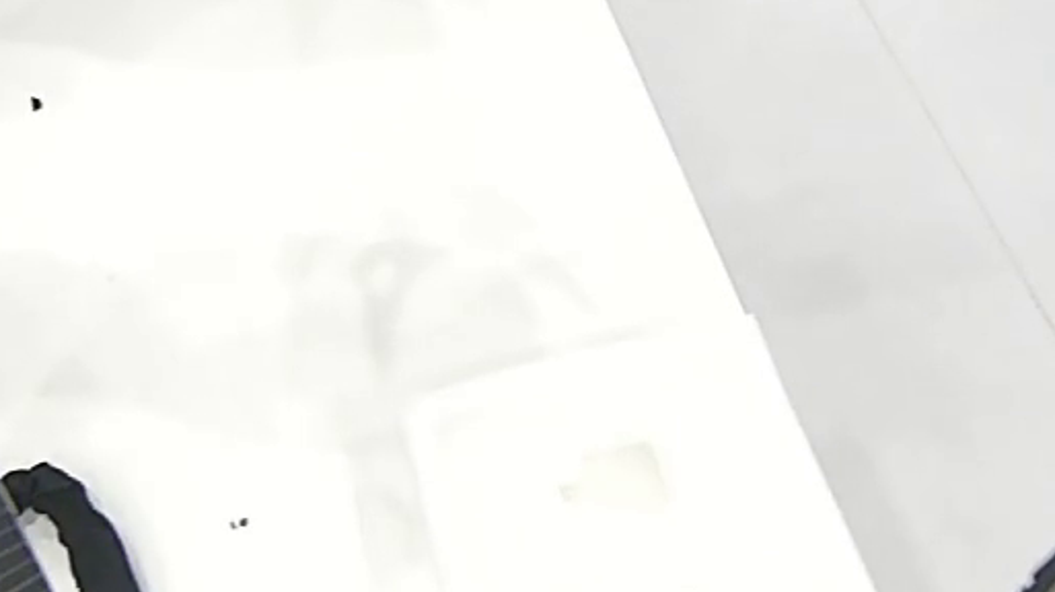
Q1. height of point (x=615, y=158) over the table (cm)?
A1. 0.0

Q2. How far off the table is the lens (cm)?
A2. 50.8

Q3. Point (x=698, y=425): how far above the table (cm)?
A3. 3.1

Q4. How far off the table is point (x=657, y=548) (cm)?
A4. 2.8

